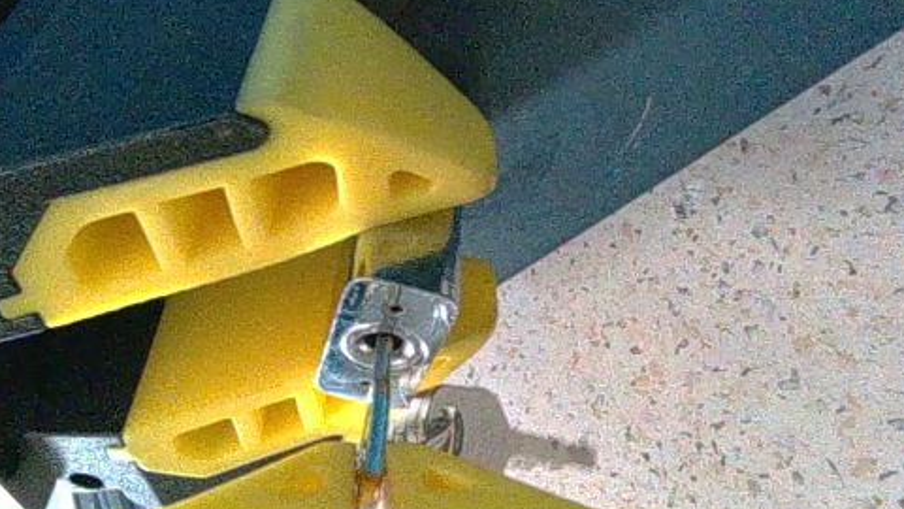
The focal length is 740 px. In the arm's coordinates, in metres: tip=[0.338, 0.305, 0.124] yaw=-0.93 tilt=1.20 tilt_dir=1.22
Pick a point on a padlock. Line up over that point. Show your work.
Padlock: pixel (387, 334)
Going straight down, the gripper lands at: (813, 502)
Offset right in the image ≈ 0.000 m
Offset up in the image ≈ 0.019 m
Image right, in the arm's axes = (cos(yaw), sin(yaw)) = (cos(-0.93), sin(-0.93)) = (0.598, -0.802)
Image up, in the arm's axes = (-sin(yaw), cos(yaw)) = (0.802, 0.598)
Move = offset right · image right + offset up · image up = 0.000 · (0.598, -0.802) + 0.019 · (0.802, 0.598) = (0.015, 0.011) m
Goal = tip + move = (0.338, 0.305) + (0.015, 0.011) = (0.353, 0.316) m
Distance to move = √(0.015² + 0.011²) = 0.019 m
Already lined up (within 0.02 m)? 0.019 < 0.02, so yes
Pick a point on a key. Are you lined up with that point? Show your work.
Key: pixel (371, 426)
Going straight down, the gripper lands at: (813, 502)
Offset right in the image ≈ 0.002 m
Offset up in the image ≈ 0.006 m
Image right, in the arm's axes = (cos(yaw), sin(yaw)) = (cos(-0.93), sin(-0.93)) = (0.598, -0.802)
Image up, in the arm's axes = (-sin(yaw), cos(yaw)) = (0.802, 0.598)
Move = offset right · image right + offset up · image up = 0.002 · (0.598, -0.802) + 0.006 · (0.802, 0.598) = (0.006, 0.002) m
Goal = tip + move = (0.338, 0.305) + (0.006, 0.002) = (0.344, 0.307) m
Distance to move = √(0.006² + 0.002²) = 0.006 m
Lined up (within 0.02 m)? 0.006 < 0.02, so yes
